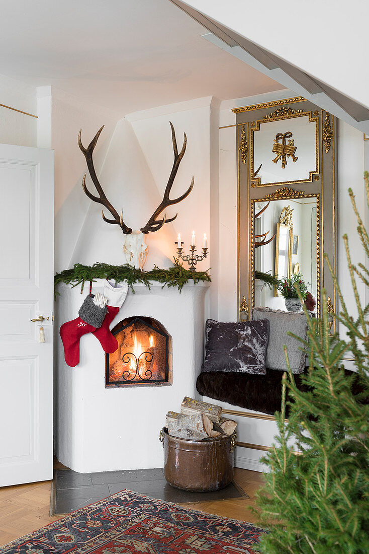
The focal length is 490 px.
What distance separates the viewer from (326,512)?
3.60ft

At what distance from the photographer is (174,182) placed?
4.34 metres

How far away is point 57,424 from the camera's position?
3861mm

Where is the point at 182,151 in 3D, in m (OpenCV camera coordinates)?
(-0.02, -0.93, 3.66)

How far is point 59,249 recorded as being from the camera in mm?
3891

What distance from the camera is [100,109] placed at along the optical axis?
4.27 meters

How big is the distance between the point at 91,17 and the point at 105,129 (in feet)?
4.99

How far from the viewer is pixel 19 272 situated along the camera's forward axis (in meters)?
3.40

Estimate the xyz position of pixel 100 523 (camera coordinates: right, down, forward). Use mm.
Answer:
(-461, 1353, 2713)

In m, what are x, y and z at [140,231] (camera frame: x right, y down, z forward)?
(-0.34, -0.35, 3.82)

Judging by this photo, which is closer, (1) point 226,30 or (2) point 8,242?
(1) point 226,30

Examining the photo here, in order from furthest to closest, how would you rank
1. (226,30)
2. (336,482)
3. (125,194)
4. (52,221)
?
(125,194) → (52,221) → (226,30) → (336,482)

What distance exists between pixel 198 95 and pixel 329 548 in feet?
12.1

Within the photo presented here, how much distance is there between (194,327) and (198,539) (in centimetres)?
158

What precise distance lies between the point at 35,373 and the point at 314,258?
7.31 feet

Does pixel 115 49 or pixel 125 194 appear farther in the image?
pixel 125 194

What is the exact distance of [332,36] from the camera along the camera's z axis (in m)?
1.37

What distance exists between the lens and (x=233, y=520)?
9.11 ft

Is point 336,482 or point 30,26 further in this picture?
point 30,26

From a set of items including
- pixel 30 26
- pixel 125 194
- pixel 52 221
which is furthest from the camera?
pixel 125 194

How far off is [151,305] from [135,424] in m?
0.88

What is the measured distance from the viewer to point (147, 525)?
270cm

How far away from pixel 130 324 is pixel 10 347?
35.1 inches
